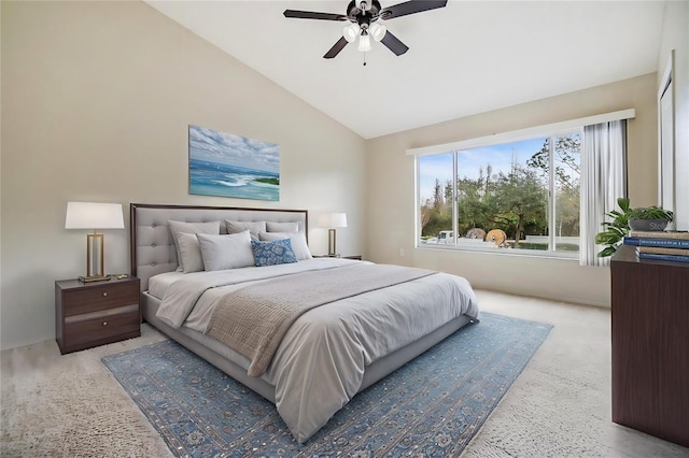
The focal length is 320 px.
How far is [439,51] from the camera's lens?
11.4 feet

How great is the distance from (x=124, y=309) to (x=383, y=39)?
318 centimetres

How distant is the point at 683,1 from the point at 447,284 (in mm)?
2430

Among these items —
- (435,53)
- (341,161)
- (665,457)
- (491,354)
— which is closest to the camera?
(665,457)

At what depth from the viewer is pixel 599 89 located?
12.2 feet

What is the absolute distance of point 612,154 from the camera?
358 centimetres

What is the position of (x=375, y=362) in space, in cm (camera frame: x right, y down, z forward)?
(19, 83, 197)

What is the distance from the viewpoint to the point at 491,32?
10.3ft

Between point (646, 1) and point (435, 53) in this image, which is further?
point (435, 53)

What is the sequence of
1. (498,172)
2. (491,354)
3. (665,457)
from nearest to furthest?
(665,457), (491,354), (498,172)

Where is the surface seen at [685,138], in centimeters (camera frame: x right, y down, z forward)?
(218, -58, 204)

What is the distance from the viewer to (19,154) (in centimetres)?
265

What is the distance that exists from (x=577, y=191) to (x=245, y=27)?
173 inches

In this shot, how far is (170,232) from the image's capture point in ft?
11.4

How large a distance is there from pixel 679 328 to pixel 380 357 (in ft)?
4.73

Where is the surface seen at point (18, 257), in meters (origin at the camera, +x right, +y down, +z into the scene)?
(-2.74, 0.24, 2.67)

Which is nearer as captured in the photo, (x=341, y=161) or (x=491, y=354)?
(x=491, y=354)

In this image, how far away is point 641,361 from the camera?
5.04 ft

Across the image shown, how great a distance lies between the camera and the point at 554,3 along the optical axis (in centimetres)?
273

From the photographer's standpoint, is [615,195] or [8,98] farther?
[615,195]

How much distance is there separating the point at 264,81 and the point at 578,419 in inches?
185

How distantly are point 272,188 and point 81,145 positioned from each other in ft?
6.88

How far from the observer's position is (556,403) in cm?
183
